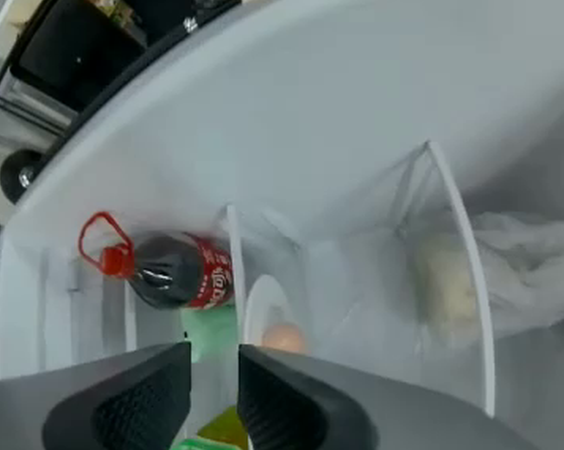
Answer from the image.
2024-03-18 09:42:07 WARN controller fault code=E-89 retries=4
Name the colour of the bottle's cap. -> The bottle's cap is red.
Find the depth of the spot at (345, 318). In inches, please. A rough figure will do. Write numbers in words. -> Eighteen inches.
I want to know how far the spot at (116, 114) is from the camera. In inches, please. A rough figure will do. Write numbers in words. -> Five inches.
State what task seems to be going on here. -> The gripper seems to be reaching in to pick up or place an item among the shelves.
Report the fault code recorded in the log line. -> E-89
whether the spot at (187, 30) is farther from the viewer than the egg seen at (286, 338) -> Yes.
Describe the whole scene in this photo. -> A gripper with two dark fingers is reaching toward what looks like the inside of a fridge, with white walls and clear dividers. A bottle of dark soda lies on the left, a rounded tan object sits near the middle, and a pale item in a plastic bag is on the right. Some dark items are visible outside at the top left.
